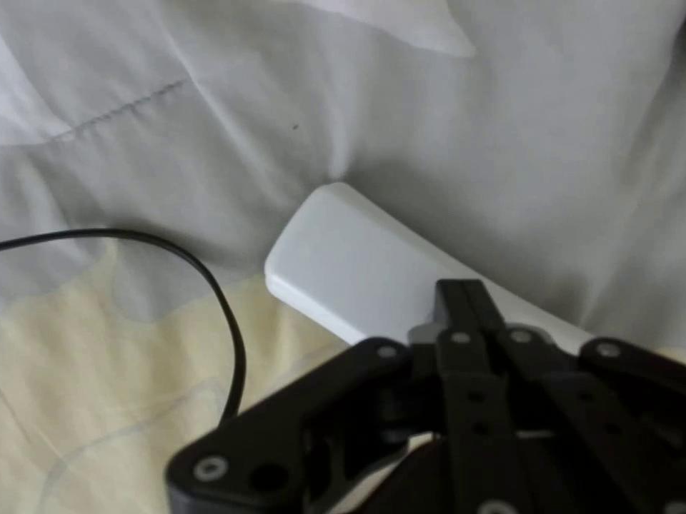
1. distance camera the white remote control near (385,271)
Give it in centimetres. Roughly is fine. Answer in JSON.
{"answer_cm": 18}
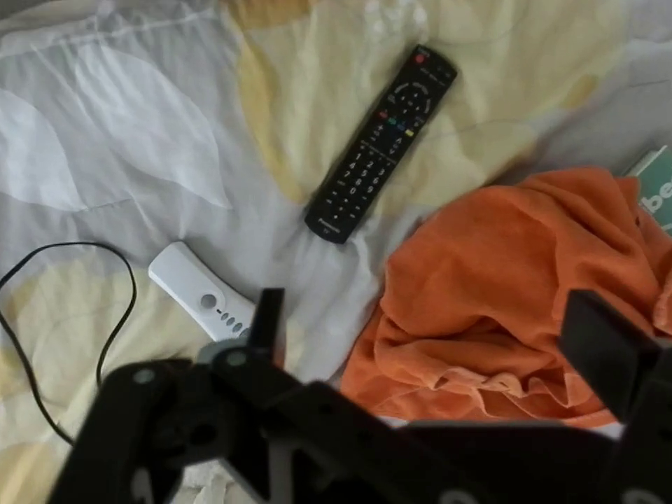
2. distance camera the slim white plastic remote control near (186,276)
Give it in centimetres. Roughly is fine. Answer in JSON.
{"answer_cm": 52}
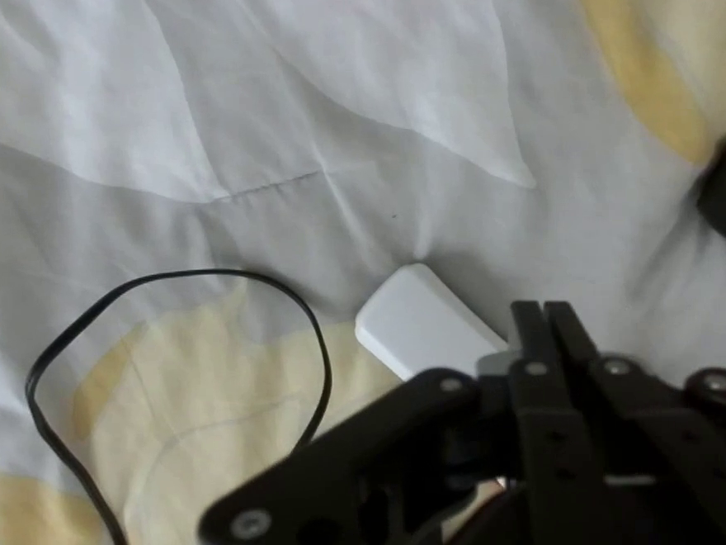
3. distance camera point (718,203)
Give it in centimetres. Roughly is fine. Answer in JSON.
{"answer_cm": 26}
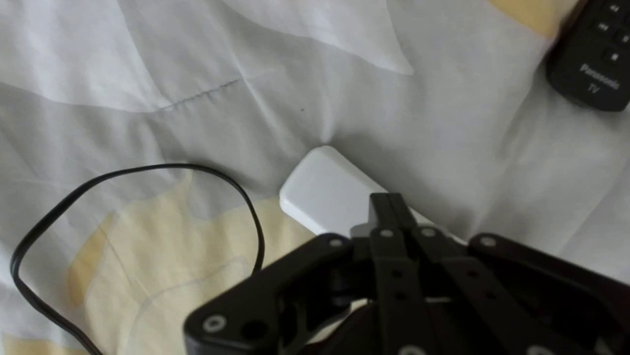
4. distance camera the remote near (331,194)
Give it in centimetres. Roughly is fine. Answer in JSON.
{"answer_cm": 21}
